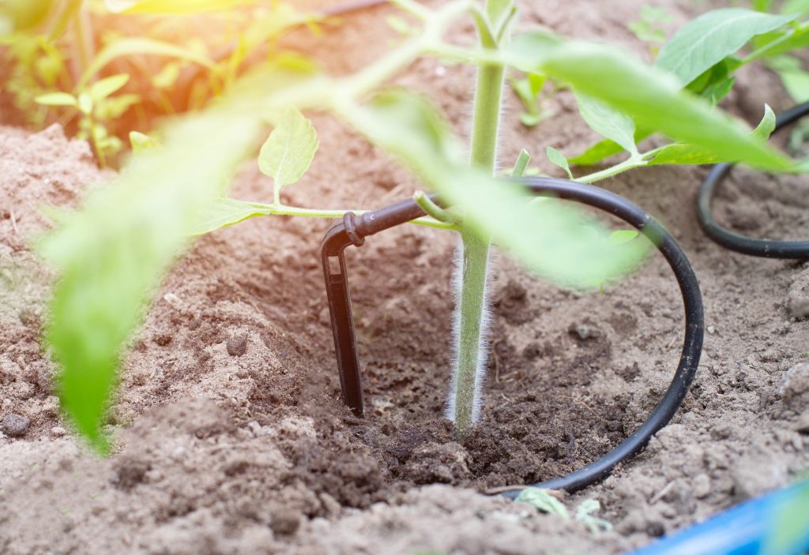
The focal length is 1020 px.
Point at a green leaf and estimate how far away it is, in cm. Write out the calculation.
Position in the image: (140, 240)
Opposite edges: (59, 391), (276, 69)
Size in the image = √((276 - 59)² + (391 - 69)²) = 388 px
Real size ≈ 8.1 cm
Distance from the camera = focal length · real size / size in the image = 1020 · 8.1 / 388 = 21.3 cm
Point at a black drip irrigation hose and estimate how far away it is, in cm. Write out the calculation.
Position in the image: (537, 187)
Opposite edges: (324, 271), (699, 346)
Size in the image = √((699 - 324)² + (346 - 271)²) = 382 px
Real size ≈ 11.1 cm
Distance from the camera = focal length · real size / size in the image = 1020 · 11.1 / 382 = 29.6 cm
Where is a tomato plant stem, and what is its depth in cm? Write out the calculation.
Position in the image: (476, 261)
Opposite edges: (460, 439), (493, 44)
Size in the image = √((493 - 460)² + (439 - 44)²) = 396 px
Real size ≈ 11.9 cm
Distance from the camera = focal length · real size / size in the image = 1020 · 11.9 / 396 = 30.7 cm
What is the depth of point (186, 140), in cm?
22.2
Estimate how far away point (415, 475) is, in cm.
30.1
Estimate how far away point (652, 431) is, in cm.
30.3
